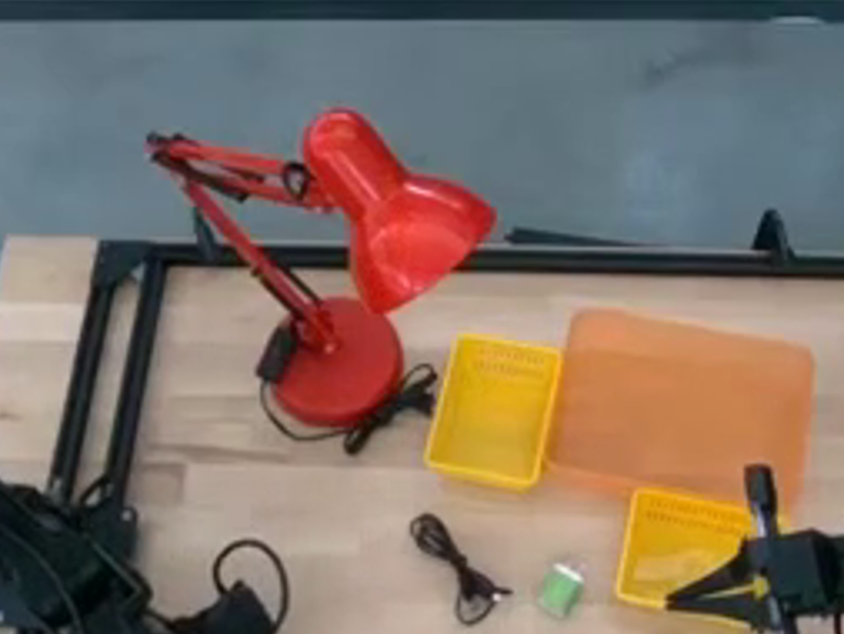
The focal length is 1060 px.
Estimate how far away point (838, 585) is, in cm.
78.0
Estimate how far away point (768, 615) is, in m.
0.805
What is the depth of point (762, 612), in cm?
80.7
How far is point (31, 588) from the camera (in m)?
0.823
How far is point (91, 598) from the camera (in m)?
0.856
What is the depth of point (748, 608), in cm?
80.1
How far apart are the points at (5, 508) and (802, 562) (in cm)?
58.5
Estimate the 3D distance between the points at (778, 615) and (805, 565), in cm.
8.6
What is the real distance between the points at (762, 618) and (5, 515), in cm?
57.4
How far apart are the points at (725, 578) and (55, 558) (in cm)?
52.2
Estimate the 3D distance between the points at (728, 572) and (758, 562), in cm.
2.5
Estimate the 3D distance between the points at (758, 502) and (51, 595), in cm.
55.6
